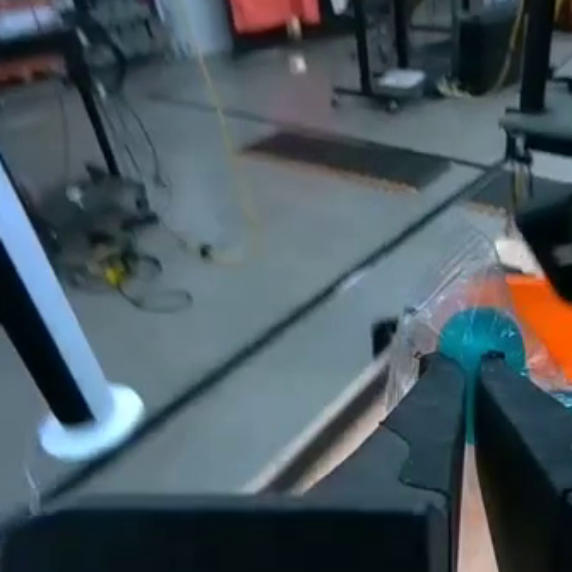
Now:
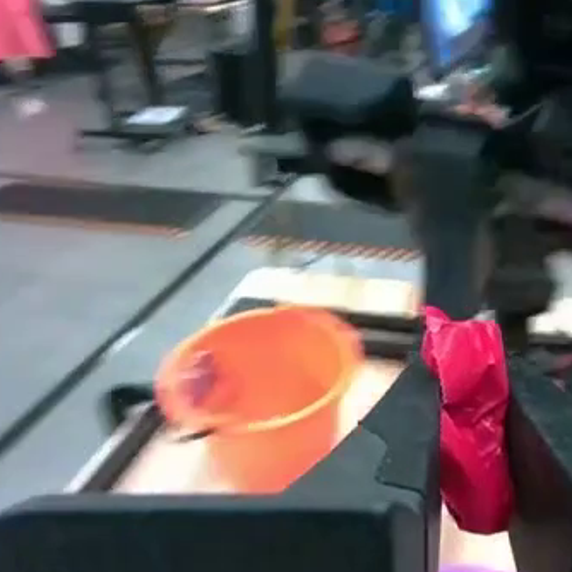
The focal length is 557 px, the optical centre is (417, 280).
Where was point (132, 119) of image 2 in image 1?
[383, 80]
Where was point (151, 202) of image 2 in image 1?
[388, 159]
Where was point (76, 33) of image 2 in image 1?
[343, 1]
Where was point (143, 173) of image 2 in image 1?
[385, 132]
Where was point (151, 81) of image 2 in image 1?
[401, 45]
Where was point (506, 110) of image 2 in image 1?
moved
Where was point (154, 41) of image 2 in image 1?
[409, 9]
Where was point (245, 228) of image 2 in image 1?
[468, 194]
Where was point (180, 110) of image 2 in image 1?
[422, 74]
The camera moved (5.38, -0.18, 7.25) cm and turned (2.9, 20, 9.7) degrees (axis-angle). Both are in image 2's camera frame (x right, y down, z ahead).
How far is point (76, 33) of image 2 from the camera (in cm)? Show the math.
In image 1: (343, 1)
Lens distortion: small
Corrected for the turn = (343, 1) rotated by (-2.9, -20, -9.7) degrees = (80, 37)
Shift in x = 80 − 76 = 4 px, too small to triangulate
Depth by eye ≈ 459.9 cm
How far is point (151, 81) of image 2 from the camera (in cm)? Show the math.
In image 1: (401, 45)
Lens distortion: small
Corrected for the turn = (401, 45) rotated by (-2.9, -20, -9.7) degrees = (158, 82)
Shift in x = 158 − 151 = 7 px, too small to triangulate
Depth by eye ≈ 439.5 cm
